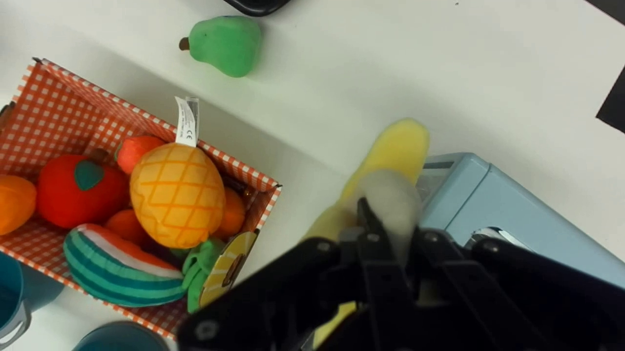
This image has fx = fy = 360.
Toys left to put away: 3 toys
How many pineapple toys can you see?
There is one pineapple toy.

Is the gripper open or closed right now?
Closed on a yellow toy

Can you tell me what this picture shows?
A dark gripper holds a yellow banana-like toy over a white table, near a light blue appliance, a green pear toy, and a checkered basket full of plush fruit.

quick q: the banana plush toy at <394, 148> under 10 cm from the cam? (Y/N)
N

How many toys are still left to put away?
3 toys

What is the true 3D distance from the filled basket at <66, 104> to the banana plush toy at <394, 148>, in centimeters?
About 37.1 cm

